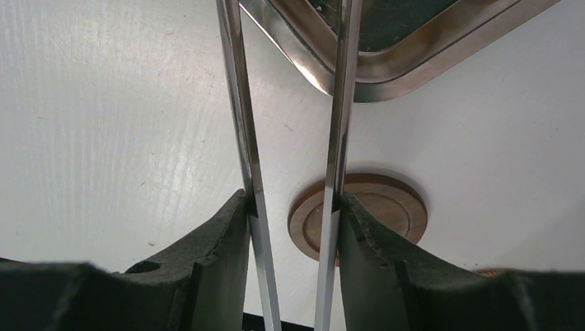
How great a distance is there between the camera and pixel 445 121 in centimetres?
18.1

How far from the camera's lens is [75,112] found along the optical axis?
18.7 centimetres

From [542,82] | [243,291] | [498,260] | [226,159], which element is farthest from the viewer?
[498,260]

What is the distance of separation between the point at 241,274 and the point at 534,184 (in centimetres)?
19.1

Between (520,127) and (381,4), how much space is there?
0.10m

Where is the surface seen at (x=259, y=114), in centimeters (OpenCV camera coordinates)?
(-1.7, -2.6, 18.3)

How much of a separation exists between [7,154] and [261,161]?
0.15m

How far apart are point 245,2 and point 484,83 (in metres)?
0.12

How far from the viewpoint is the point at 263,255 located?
0.460ft

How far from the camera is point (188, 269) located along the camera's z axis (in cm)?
7.1

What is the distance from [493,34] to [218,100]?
0.416 ft

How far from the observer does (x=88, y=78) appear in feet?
0.57

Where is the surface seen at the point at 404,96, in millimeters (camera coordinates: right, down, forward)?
(55, -34, 173)

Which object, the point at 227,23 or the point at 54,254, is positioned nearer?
the point at 227,23

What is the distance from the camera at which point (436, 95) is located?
0.563 feet

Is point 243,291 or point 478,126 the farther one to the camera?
point 478,126

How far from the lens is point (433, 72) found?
0.15 m

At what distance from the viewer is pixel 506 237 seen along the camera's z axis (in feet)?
0.79

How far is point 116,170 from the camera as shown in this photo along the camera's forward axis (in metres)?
0.21

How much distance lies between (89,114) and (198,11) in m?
0.09

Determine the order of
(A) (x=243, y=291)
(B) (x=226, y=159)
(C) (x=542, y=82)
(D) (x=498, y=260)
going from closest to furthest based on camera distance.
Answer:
1. (A) (x=243, y=291)
2. (C) (x=542, y=82)
3. (B) (x=226, y=159)
4. (D) (x=498, y=260)

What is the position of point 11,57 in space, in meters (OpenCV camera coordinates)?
(-0.132, -0.051, 0.167)

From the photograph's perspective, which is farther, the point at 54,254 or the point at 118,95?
the point at 54,254
